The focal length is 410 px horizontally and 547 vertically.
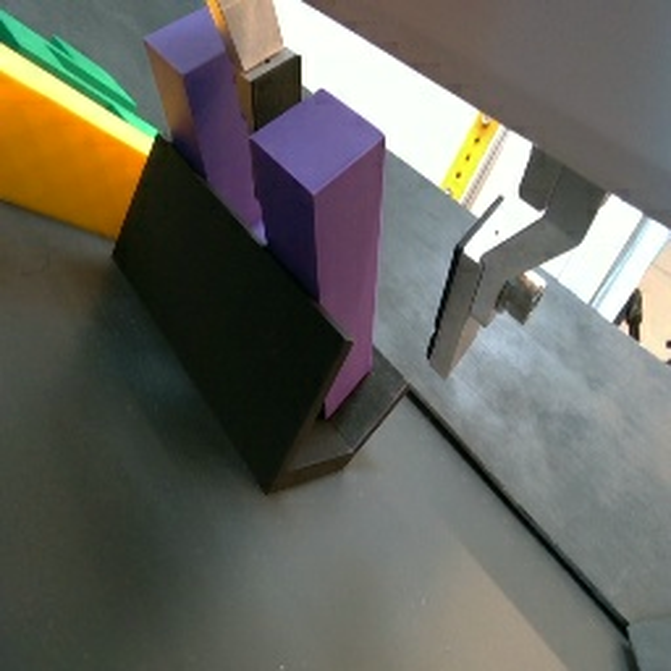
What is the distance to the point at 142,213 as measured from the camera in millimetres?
181

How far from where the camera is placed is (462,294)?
0.109 metres

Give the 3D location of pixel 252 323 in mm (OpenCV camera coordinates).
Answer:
(-26, -4, 146)

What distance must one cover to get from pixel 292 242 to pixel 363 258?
0.028 metres

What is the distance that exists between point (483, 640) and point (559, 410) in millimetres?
238

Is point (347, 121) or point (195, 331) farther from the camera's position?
point (195, 331)

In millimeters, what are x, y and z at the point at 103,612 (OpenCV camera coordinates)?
(-44, 40, 80)

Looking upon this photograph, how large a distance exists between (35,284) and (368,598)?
138mm

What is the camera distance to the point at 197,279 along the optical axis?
162 mm

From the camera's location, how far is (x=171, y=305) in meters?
0.168

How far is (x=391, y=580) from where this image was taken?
0.149 m

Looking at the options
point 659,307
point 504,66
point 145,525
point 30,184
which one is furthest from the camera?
point 659,307

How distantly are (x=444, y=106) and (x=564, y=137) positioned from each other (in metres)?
0.566

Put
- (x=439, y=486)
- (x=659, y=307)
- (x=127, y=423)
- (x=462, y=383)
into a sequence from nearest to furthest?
(x=127, y=423) < (x=439, y=486) < (x=462, y=383) < (x=659, y=307)

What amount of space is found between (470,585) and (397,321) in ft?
0.744

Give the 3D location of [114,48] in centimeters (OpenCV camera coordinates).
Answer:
(-22.2, -22.6, 42.2)

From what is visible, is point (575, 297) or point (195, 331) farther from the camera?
point (575, 297)

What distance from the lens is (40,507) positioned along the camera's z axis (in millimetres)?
87

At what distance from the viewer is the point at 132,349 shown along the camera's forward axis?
0.149 metres

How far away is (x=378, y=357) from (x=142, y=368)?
0.111m

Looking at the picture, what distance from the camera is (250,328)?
0.481 feet

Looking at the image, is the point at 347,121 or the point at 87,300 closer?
the point at 347,121

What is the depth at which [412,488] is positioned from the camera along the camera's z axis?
8.74 inches
